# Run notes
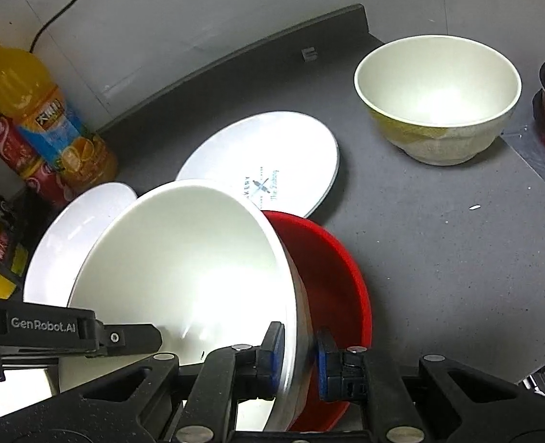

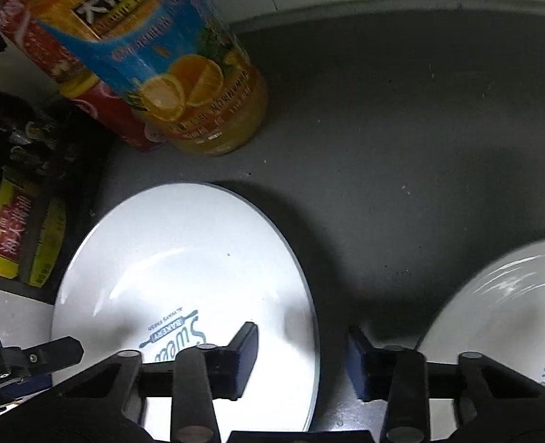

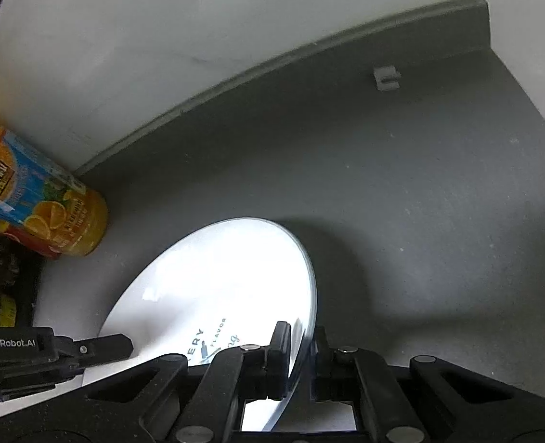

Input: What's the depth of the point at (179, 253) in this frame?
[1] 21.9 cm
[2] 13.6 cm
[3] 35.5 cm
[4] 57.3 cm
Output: [1]
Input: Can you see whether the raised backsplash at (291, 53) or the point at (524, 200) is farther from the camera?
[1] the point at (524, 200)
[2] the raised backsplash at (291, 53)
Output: [2]
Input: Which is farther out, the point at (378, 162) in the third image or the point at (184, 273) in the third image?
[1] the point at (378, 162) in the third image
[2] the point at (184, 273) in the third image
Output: [1]
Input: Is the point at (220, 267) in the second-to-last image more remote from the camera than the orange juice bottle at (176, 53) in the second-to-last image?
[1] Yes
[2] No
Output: [1]
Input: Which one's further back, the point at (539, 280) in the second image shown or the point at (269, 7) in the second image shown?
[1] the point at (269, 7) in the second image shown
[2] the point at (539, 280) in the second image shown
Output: [1]
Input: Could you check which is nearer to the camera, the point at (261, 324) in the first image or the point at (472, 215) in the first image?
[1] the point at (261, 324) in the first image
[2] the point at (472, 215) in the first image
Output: [1]
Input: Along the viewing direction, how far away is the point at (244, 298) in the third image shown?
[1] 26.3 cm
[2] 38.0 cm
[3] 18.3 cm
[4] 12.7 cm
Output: [3]
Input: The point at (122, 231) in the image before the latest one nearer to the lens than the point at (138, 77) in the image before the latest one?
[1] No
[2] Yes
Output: [1]
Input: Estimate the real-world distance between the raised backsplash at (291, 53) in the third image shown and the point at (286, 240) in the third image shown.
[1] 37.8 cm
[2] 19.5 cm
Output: [2]
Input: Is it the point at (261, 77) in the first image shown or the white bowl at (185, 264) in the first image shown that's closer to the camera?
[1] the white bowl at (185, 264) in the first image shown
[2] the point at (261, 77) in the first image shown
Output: [1]
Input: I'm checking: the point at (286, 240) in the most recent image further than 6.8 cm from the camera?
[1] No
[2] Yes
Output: [2]
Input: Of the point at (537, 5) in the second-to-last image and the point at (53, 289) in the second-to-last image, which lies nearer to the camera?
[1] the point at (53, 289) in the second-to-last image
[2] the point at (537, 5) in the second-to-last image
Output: [2]
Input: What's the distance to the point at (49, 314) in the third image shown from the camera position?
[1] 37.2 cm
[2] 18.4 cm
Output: [1]
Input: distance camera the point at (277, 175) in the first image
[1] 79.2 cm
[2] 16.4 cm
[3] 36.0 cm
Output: [3]
